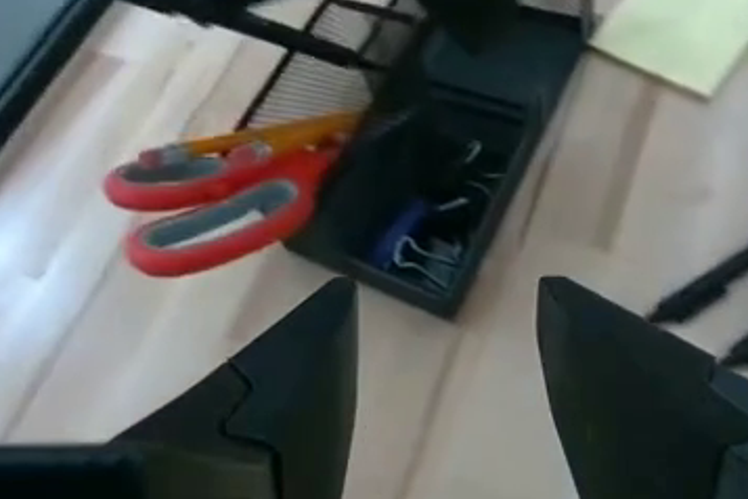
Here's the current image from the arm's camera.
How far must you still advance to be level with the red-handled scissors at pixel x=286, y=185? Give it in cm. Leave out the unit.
15.6
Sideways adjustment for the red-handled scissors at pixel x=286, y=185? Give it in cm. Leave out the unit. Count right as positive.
-5.1
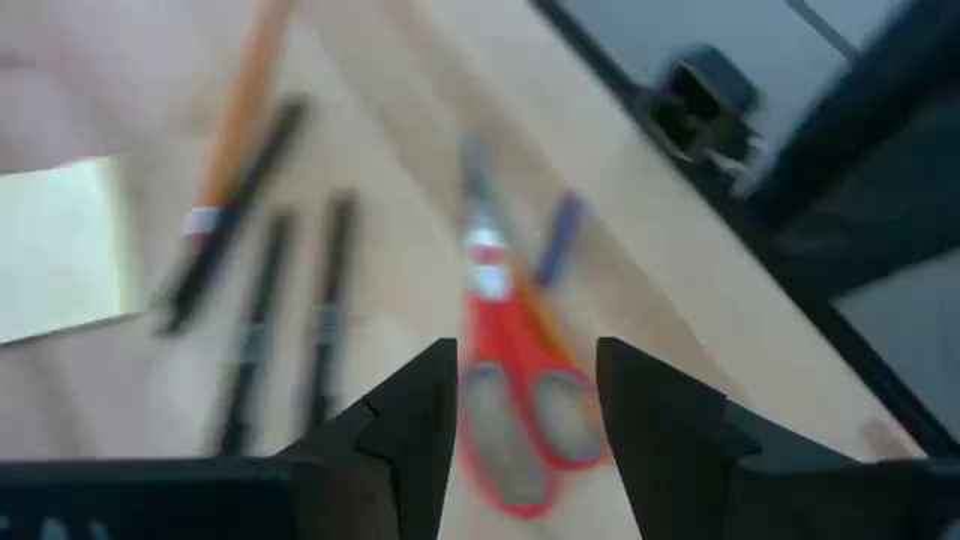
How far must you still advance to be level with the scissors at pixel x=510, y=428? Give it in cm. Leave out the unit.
8.7
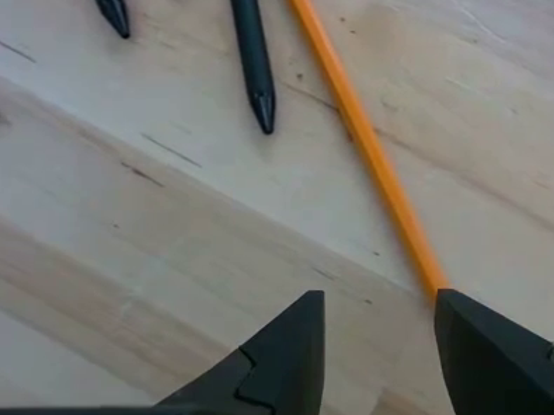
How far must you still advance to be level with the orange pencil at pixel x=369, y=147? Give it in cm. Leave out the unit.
6.3
